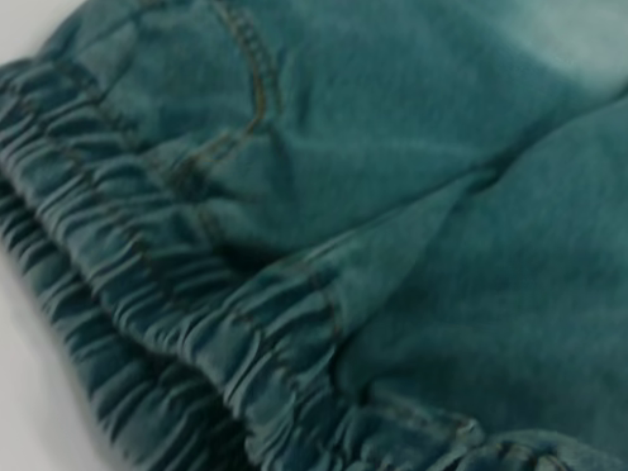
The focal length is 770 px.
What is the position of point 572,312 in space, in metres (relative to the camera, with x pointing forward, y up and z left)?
(0.261, -0.026, -0.088)

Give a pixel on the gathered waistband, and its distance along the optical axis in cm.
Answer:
[182,334], 20.5 cm

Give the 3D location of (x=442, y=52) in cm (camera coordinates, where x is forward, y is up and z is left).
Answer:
(32.8, 7.8, -5.5)

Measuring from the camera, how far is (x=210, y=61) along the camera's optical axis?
0.278 m

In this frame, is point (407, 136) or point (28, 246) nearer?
point (28, 246)

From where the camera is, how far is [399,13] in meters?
0.333

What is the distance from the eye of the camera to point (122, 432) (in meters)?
0.204

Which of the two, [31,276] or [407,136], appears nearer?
[31,276]

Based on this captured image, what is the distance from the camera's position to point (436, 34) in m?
0.333

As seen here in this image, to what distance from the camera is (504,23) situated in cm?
35.8

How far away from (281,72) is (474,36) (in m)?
0.103

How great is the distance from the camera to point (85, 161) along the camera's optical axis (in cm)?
23.2

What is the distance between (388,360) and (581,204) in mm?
101

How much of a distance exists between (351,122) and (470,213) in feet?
0.182

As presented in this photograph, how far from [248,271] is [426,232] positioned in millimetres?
64

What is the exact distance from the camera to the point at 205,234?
0.766 ft

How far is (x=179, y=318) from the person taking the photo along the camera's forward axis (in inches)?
8.33

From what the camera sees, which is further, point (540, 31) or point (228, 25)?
point (540, 31)
